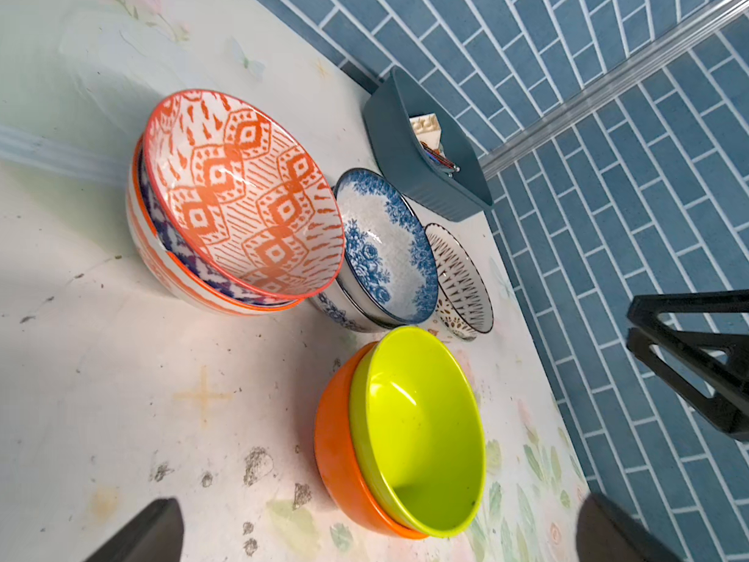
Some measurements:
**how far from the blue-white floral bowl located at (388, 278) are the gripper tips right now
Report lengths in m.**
0.244 m.

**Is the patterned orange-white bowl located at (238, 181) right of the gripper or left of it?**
Left.

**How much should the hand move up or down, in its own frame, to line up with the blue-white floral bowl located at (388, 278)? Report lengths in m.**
Down by 0.070 m.

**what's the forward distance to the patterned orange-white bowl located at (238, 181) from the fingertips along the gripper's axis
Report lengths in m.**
0.194 m.

